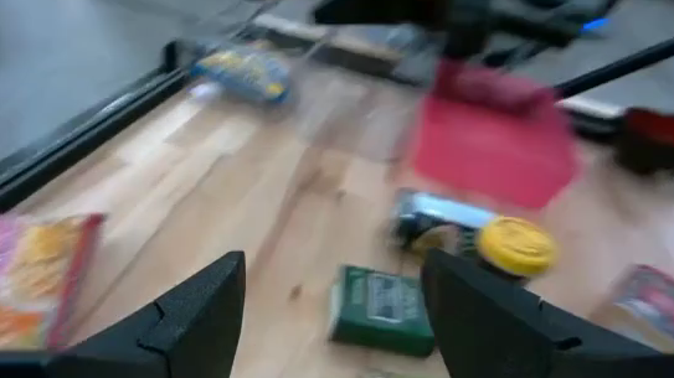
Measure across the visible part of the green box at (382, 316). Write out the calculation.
True span ≈ 5.8 cm
Edges: (377, 348), (391, 274)
Span in the image = √((391 - 377)² + (348 - 274)²) = 75 px
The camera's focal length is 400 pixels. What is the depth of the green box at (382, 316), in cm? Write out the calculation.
Distance = focal length × true span / span in the image = 400 × 5.8 / 75 = 30.9 cm
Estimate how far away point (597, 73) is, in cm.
59.4
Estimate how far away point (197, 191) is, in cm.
42.9
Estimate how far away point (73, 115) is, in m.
2.021
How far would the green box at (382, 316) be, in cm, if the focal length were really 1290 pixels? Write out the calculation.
Distance = focal length × true span / span in the image = 1290 × 5.8 / 75 = 99.8 cm
